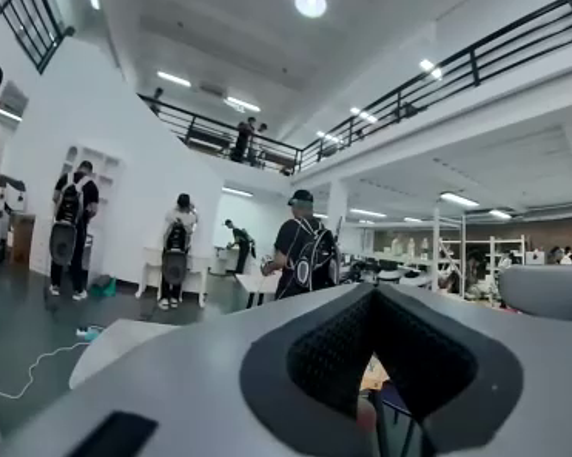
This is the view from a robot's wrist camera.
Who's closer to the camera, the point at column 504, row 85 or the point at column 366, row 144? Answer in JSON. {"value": "point at column 504, row 85"}
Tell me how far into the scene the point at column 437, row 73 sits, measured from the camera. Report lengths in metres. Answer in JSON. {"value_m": 2.24}
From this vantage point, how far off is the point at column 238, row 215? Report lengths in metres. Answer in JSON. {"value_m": 5.94}
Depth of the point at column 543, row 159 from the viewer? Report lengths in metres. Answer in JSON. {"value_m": 1.80}
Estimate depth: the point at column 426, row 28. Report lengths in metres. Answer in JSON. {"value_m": 2.36}
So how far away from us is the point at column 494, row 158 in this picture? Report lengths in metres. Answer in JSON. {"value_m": 2.21}
